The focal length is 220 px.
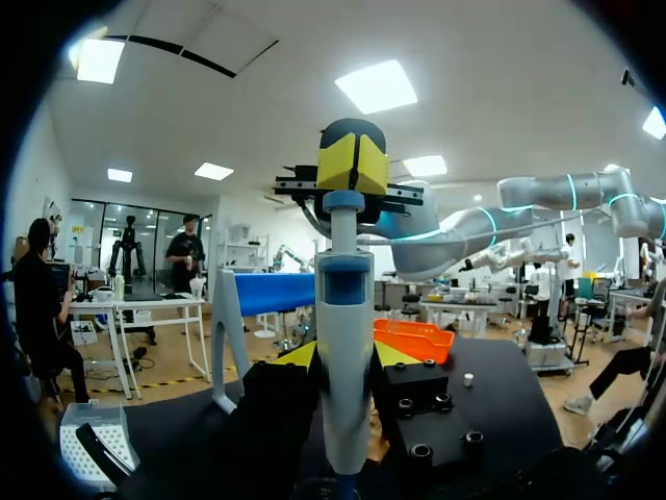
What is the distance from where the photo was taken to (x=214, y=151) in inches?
99.58

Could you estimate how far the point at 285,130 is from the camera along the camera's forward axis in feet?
7.45

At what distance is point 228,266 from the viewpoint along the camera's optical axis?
13.930 ft

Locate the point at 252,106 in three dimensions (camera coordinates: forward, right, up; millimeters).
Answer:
(1742, -948, 1602)

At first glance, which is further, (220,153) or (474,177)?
(474,177)

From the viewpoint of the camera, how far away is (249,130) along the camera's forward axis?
7.137ft

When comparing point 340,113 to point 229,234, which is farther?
point 229,234

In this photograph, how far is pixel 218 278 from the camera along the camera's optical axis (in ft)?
0.97

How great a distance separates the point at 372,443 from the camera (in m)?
0.25

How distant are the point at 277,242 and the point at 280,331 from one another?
3050 millimetres

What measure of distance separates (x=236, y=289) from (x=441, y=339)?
661 mm

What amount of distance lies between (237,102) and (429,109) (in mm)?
1967

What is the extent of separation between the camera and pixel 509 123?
1.57 m

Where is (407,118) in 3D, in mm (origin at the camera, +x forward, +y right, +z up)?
(1978, 696, 1557)

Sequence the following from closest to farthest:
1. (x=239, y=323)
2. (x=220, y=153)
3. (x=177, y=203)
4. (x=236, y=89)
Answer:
1. (x=239, y=323)
2. (x=236, y=89)
3. (x=220, y=153)
4. (x=177, y=203)

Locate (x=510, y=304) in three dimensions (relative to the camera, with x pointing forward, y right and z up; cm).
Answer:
(368.0, 356.5, -93.6)

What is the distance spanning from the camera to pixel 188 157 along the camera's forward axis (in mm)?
2533

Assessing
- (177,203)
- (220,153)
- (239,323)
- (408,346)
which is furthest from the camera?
(177,203)

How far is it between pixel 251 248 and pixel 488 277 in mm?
5451

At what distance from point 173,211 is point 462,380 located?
6250 mm

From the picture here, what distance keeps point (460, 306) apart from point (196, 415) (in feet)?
6.16

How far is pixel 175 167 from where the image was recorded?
2.72 metres

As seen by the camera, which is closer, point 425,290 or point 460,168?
point 460,168
